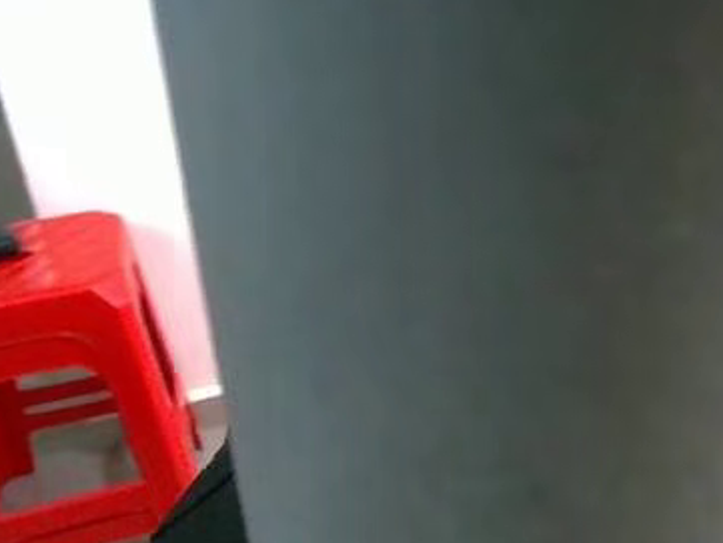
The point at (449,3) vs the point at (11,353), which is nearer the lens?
The point at (449,3)
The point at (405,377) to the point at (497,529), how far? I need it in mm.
12 millimetres
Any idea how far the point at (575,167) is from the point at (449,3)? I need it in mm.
10 millimetres
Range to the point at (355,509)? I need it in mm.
53 millimetres
